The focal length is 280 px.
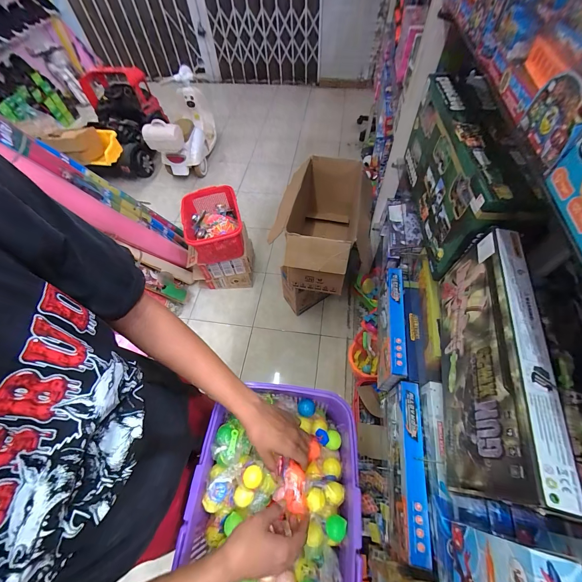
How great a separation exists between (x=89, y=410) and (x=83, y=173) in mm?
1345

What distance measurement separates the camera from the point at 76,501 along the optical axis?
0.937ft

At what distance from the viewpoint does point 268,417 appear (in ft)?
1.610

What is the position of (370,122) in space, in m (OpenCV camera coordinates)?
(0.629, -1.336, 2.188)

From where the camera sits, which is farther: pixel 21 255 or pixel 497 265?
pixel 497 265

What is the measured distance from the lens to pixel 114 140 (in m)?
2.005

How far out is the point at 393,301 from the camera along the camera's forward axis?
842mm

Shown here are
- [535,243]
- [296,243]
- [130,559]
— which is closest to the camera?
[130,559]

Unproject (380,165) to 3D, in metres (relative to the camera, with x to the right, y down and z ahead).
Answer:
(0.430, -0.600, 1.316)

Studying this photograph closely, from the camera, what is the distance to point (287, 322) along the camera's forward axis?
1.580 m

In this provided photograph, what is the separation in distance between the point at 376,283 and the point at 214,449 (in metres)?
1.086

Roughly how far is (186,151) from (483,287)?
2.271 m

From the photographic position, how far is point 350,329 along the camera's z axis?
5.105 feet

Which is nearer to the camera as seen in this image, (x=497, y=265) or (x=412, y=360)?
(x=497, y=265)

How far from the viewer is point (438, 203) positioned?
2.255ft

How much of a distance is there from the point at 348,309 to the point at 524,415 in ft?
4.189

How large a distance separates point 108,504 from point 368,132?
8.811 ft

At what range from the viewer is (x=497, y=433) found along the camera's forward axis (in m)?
0.389

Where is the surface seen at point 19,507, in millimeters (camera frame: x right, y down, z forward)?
(-228, 182, 232)

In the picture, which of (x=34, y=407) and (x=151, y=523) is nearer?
(x=34, y=407)

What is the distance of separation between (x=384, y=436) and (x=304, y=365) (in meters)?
0.624

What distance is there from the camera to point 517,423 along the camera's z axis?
1.184ft

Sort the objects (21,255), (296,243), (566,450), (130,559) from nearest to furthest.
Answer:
(21,255)
(566,450)
(130,559)
(296,243)
